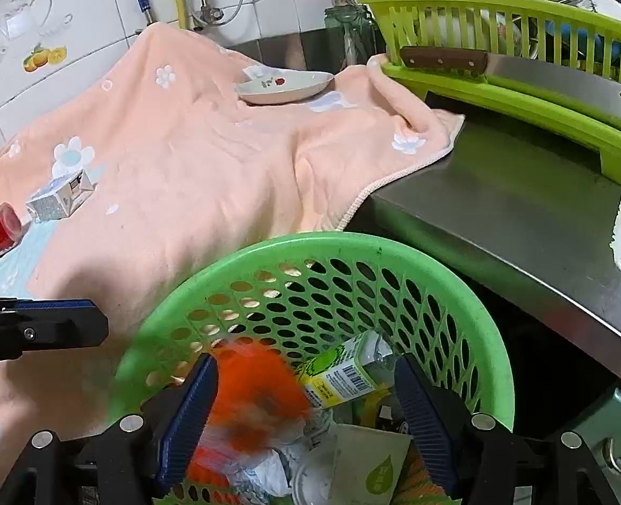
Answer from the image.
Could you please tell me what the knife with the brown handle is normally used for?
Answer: It is normally used for cutting and chopping food.
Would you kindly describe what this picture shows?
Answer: A gripper is positioned over a green perforated basket holding packaging and other items, beside a peach floral cloth and a metal counter with a green rack and a knife.
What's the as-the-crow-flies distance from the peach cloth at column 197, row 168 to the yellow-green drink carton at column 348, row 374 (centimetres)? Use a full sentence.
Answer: The segment joining the peach cloth at column 197, row 168 and the yellow-green drink carton at column 348, row 374 has a length of 27.0cm.
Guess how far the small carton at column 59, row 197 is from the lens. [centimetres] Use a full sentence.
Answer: From where the picture was taken, the small carton at column 59, row 197 is about 33.6cm away.
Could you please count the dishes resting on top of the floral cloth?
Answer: One dish.
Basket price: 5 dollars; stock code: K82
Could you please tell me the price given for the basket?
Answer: 5 dollars
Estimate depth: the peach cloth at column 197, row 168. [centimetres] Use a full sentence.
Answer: The peach cloth at column 197, row 168 has a depth from the camera of 35.1cm.
